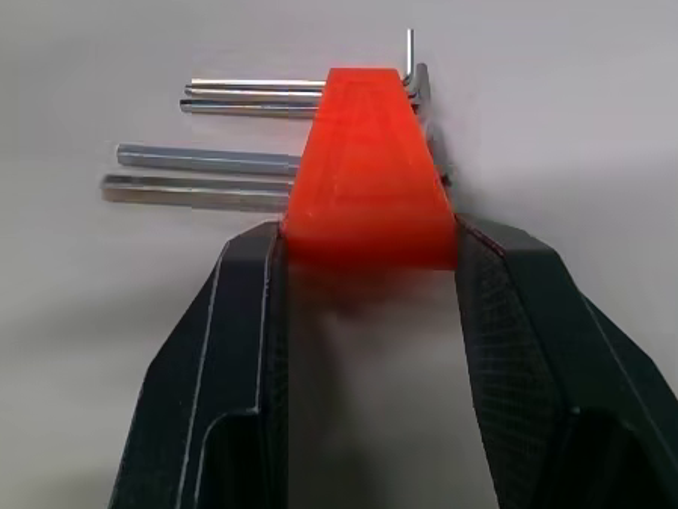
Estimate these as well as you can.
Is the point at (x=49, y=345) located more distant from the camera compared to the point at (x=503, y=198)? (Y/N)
N

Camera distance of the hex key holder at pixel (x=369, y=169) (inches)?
4.1 inches, roughly.

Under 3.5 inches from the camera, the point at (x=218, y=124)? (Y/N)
N

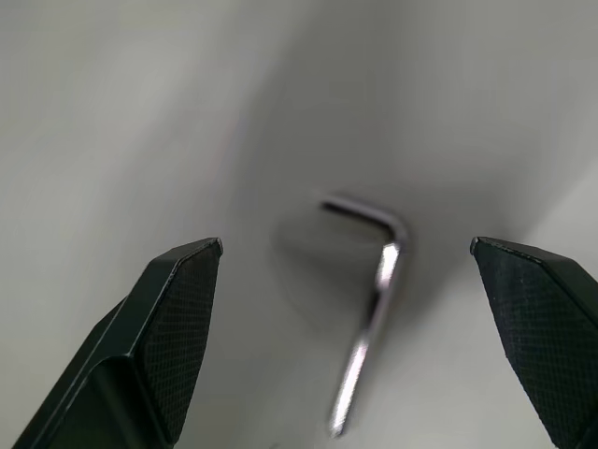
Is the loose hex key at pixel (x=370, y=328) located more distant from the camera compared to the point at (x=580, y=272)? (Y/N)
Y

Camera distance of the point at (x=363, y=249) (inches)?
4.3 inches, roughly.

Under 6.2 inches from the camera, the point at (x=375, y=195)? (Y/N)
Y

